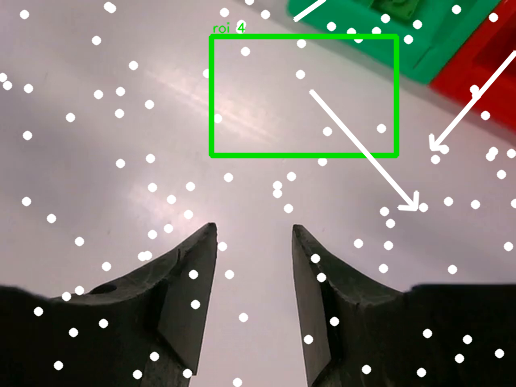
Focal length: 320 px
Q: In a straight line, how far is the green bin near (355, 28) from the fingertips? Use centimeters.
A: 16.8
